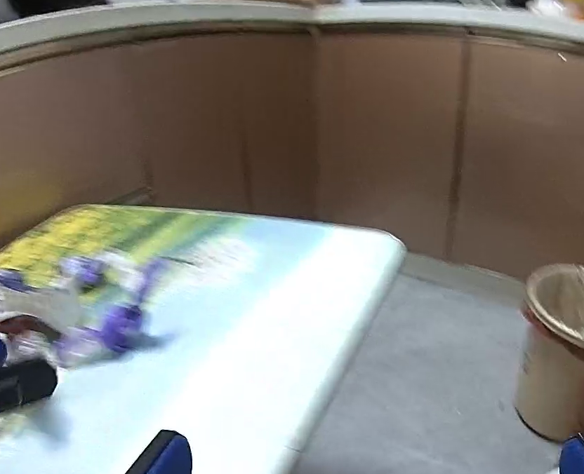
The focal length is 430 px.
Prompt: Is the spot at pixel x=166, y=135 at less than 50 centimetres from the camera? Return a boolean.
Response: false

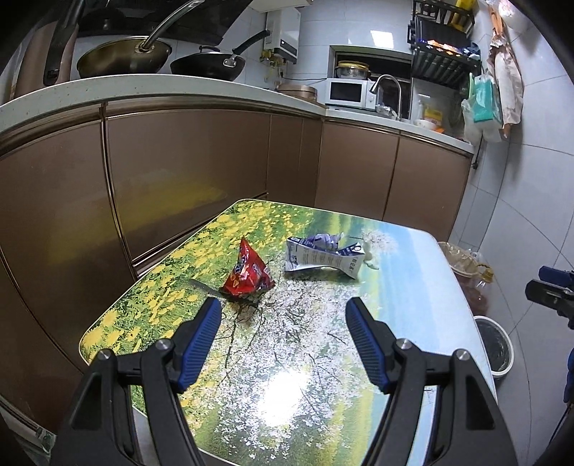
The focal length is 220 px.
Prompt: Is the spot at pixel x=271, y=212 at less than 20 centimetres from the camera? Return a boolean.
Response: false

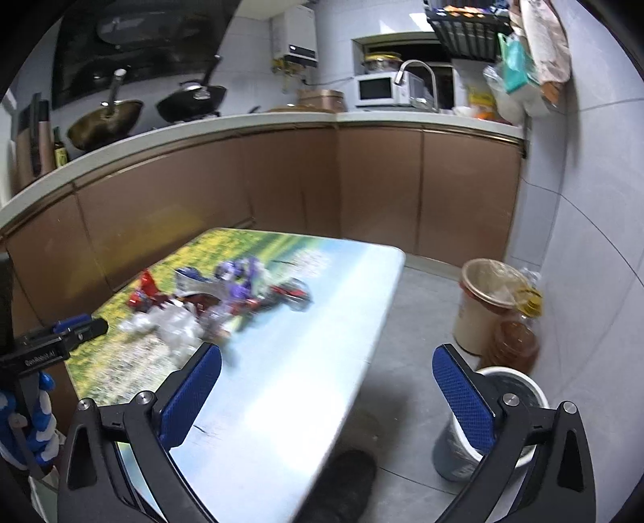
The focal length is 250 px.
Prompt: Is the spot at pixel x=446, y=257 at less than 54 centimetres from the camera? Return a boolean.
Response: false

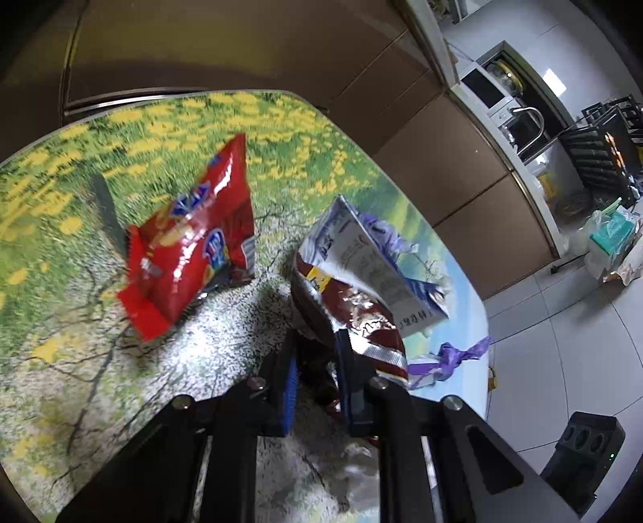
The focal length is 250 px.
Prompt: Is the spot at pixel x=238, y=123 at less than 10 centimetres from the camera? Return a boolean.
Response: false

